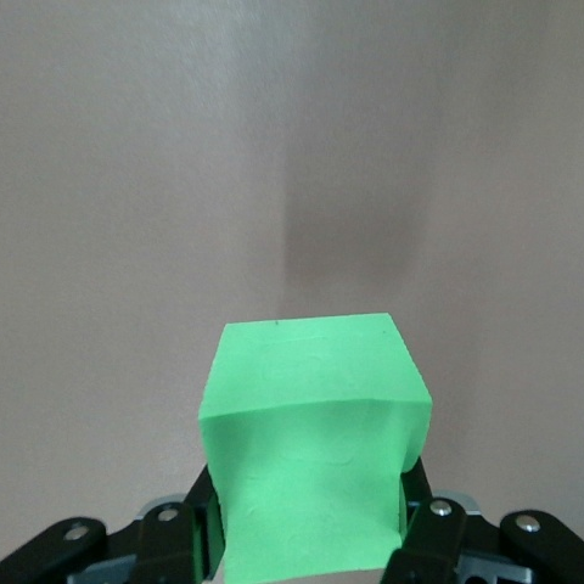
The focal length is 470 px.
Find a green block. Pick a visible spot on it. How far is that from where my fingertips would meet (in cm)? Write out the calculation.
Where the fingertips would meet: pixel (316, 465), depth ≈ 16.4 cm
Green block: pixel (315, 413), depth ≈ 12.2 cm
Forward = object depth − fingertip depth = 12.2 − 16.4 = -4.2 cm
Right of the fingertips ≈ 0.3 cm
Down from the fingertips ≈ -2.9 cm
Distance = √(forward² + right² + down²) = √((-4.2)² + 0.3² + (-2.9)²) = 5.1 cm
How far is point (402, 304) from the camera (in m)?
0.265
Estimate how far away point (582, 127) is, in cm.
24.9
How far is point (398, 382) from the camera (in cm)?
13.1
